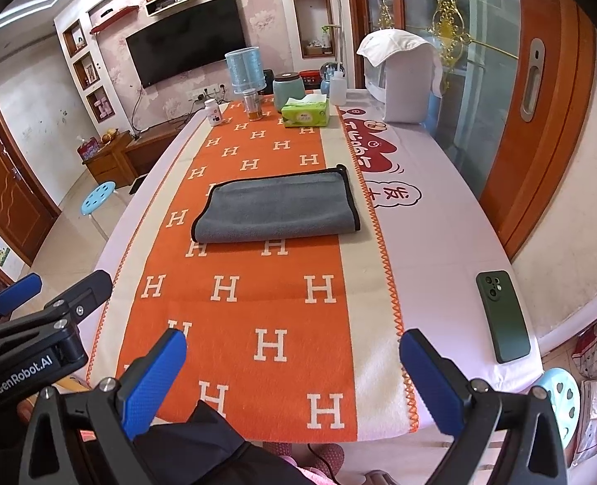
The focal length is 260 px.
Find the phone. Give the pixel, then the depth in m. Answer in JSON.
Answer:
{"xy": [503, 317], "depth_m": 0.280}

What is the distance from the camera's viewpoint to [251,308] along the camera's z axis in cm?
36.0

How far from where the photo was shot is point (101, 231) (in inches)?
56.17

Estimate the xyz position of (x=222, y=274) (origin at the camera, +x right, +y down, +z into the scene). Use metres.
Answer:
(-0.126, 0.052, 0.406)

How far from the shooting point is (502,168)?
0.378m

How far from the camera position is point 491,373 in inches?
9.55

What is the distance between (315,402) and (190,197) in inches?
19.98

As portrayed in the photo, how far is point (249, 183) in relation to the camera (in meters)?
0.542

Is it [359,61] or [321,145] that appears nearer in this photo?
[321,145]

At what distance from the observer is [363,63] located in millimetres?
1369

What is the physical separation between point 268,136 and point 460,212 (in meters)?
0.557

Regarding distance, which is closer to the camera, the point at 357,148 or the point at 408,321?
the point at 408,321

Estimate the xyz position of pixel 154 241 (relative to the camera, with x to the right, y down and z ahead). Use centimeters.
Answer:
(-31.0, -0.6, 48.2)

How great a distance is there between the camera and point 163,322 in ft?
1.168

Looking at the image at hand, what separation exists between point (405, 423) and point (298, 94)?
0.902 metres

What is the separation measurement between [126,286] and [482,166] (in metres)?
0.944

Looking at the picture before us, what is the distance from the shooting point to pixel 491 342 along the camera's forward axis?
0.271m
